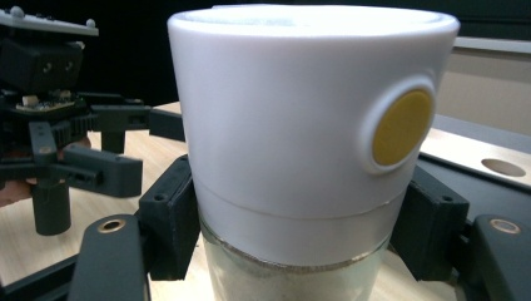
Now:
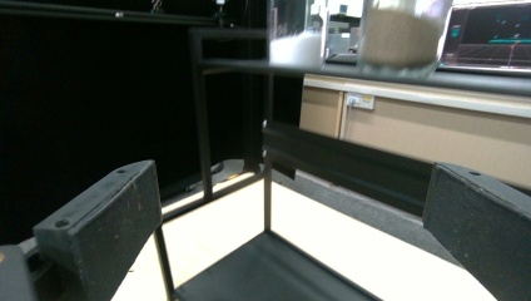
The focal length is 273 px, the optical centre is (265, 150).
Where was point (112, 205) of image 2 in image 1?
on the gripper
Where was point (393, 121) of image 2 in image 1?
hidden
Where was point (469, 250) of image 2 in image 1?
on the gripper
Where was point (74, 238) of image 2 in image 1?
on the gripper
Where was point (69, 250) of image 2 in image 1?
on the gripper
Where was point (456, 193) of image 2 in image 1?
on the gripper
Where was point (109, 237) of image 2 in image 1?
on the gripper
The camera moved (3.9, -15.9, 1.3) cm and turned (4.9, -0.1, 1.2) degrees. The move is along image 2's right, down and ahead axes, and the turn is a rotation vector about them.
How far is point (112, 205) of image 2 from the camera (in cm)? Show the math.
In image 1: it moves with the camera, so can't triangulate
Depth ~ 6.7 cm
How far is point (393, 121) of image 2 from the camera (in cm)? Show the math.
In image 1: hidden, so can't triangulate
Depth ~ 129.3 cm
